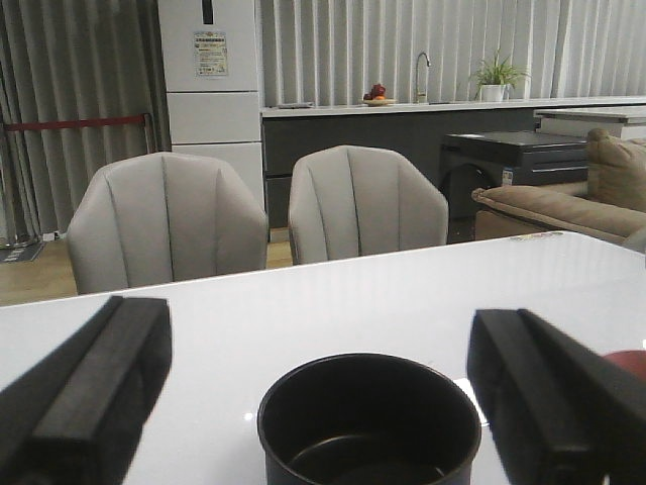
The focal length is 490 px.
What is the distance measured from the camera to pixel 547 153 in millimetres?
2080

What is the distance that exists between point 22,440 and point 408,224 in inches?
55.54

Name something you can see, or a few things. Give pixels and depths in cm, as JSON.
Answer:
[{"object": "pot", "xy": [369, 419], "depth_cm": 46.6}]

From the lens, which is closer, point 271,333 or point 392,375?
point 392,375

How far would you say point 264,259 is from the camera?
51.58 inches

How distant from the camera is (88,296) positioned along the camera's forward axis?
807mm

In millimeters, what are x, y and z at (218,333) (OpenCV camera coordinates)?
(-146, 158, 688)

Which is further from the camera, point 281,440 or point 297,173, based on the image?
point 297,173

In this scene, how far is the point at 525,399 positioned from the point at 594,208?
170.9cm

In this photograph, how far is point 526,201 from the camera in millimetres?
1778

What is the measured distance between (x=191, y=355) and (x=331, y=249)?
31.90 inches

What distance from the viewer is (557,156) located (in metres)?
2.098

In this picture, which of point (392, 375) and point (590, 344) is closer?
point (392, 375)

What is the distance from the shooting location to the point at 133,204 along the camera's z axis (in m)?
1.275

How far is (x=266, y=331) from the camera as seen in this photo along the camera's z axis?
0.692 meters

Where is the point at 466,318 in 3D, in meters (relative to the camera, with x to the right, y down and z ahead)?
(0.208, 0.144, 0.723)

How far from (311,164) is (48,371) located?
1.346m

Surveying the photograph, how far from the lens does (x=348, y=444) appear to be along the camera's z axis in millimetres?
465
